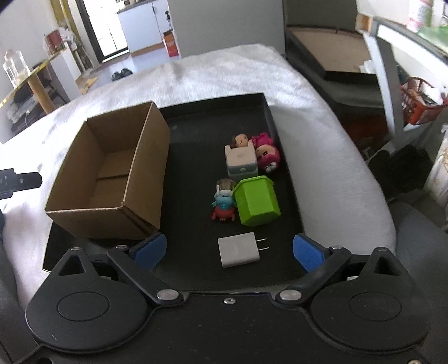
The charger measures 4.3 centimetres across.
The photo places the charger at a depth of 22.5 centimetres.
